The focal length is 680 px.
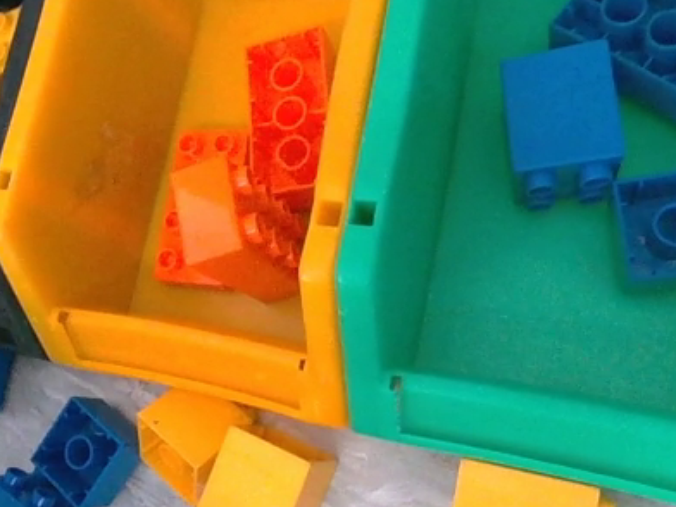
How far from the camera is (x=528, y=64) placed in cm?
21.9

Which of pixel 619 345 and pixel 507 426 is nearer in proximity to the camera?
pixel 507 426

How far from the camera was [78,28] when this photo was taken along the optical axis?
231 mm

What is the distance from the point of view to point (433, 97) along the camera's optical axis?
0.209 meters

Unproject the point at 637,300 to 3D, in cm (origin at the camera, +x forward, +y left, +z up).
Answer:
(22.3, -9.6, -1.6)

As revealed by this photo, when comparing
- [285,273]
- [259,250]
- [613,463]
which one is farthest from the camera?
[285,273]

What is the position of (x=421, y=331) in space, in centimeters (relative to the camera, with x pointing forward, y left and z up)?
(23.8, -2.9, -2.8)

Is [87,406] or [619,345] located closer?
[619,345]

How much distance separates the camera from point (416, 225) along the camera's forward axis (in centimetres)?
20.9

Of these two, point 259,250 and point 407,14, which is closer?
point 407,14

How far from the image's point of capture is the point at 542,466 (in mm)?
190

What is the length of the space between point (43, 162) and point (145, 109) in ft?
0.198

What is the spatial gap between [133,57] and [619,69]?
0.173 metres

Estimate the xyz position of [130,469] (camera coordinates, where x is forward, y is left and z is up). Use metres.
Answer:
(0.255, 0.082, -0.085)

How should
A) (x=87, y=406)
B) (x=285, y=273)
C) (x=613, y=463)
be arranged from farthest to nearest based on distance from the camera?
(x=87, y=406) > (x=285, y=273) > (x=613, y=463)

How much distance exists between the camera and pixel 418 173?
7.97 inches

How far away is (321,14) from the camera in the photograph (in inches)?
11.14

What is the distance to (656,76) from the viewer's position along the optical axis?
0.709ft

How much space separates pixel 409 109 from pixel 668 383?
119 millimetres

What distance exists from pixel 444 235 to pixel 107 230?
12.7 centimetres

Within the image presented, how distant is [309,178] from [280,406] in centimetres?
8.3

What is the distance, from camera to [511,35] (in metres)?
0.257

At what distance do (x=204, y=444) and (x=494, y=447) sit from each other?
0.099 metres
